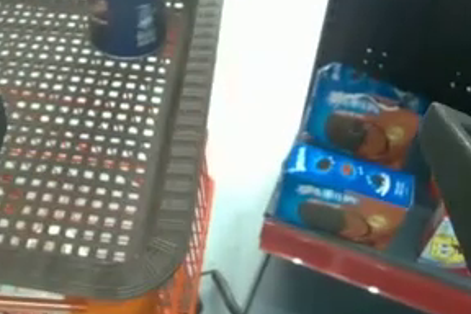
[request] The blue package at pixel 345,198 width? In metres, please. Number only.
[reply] 0.131
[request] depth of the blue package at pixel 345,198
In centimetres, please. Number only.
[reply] 58.3
